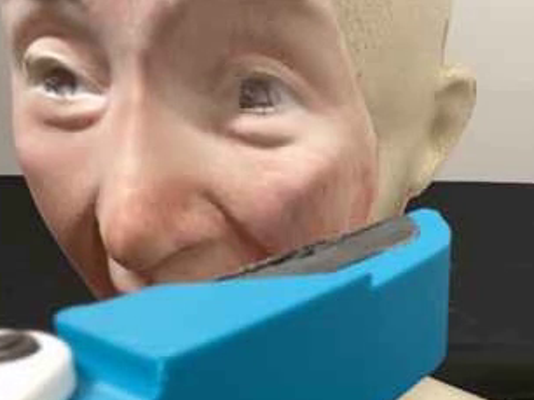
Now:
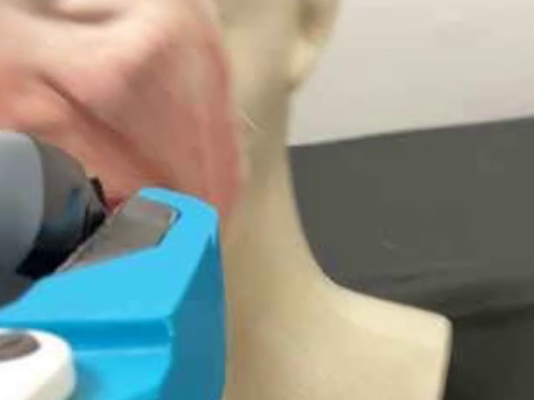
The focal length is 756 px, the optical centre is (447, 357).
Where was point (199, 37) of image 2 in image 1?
[358, 165]
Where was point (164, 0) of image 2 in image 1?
[333, 129]
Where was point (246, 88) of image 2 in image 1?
[384, 203]
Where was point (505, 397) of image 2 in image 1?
out of view
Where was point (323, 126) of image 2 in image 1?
hidden
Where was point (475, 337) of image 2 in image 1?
out of view
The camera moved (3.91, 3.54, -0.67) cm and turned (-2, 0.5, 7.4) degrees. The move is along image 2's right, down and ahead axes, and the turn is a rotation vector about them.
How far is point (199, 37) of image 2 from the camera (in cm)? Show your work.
Same point in image 1: (358, 165)
Lens distortion: small
Corrected for the turn = (358, 165) rotated by (2, -0.5, -7.4) degrees = (324, 150)
Disparity in x = 324 - 199 = 125 px
Pixels from centre = 324 - 447 = -123 px
Depth = (focal length × move right - pixels from centre × move ahead) / disparity = (756 × 3.91 - (-123) × (-0.67)) / 125 = (2955.96 - 82.41) / 125 = 2873.55 / 125 = 23.0 cm
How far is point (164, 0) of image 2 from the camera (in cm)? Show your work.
Same point in image 1: (333, 129)
Lens distortion: too large to triangulate
Depth by eye ≈ 22.6 cm
